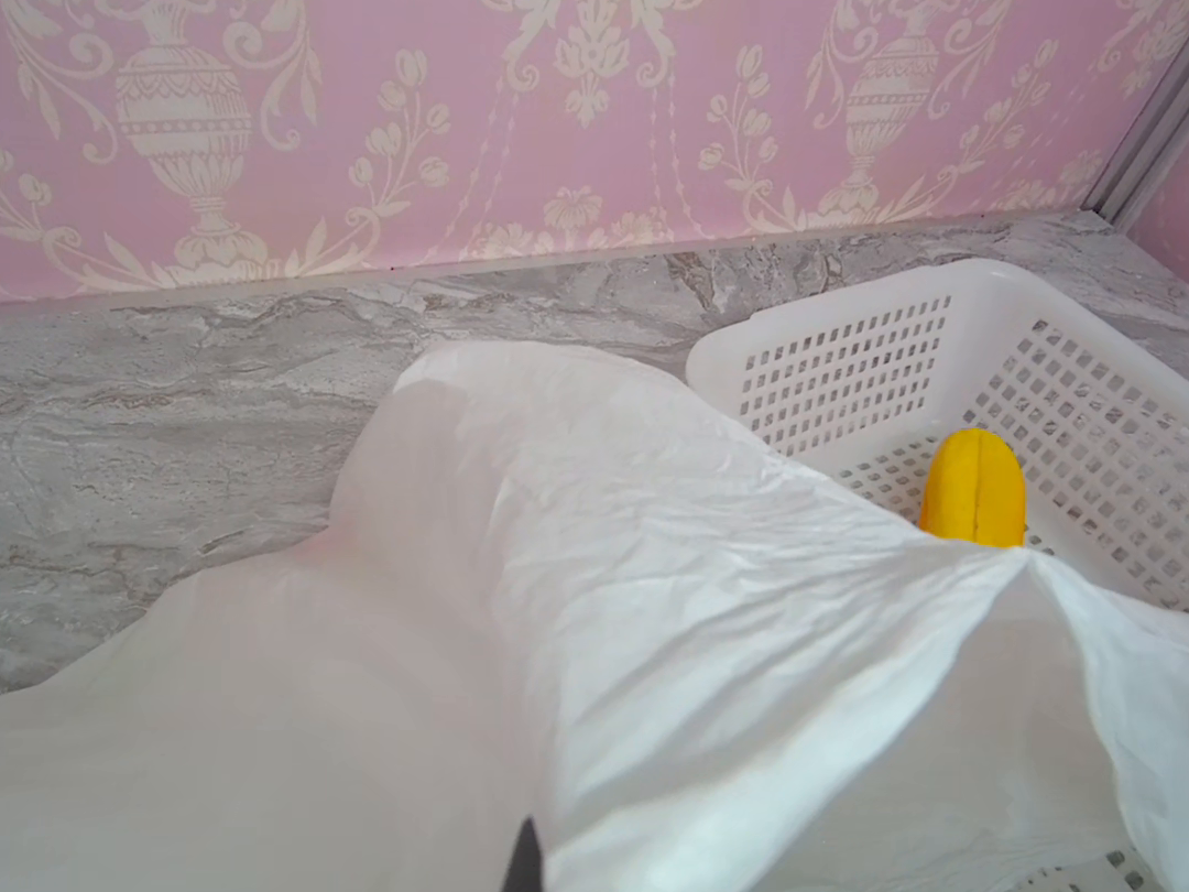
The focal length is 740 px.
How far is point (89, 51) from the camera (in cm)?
45.7
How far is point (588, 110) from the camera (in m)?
0.572
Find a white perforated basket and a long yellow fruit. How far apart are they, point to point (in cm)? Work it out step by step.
White perforated basket: pixel (1171, 501), depth ~ 41.5 cm
Long yellow fruit: pixel (973, 478), depth ~ 42.1 cm
Difference in the image plane ~ 10.9 cm
Depth difference = 42.1 - 41.5 = 0.6 cm
Straight-line distance = sqrt(difference in the image plane**2 + depth difference**2) = sqrt(10.9**2 + 0.6**2) = 10.9 cm
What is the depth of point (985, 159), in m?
0.721
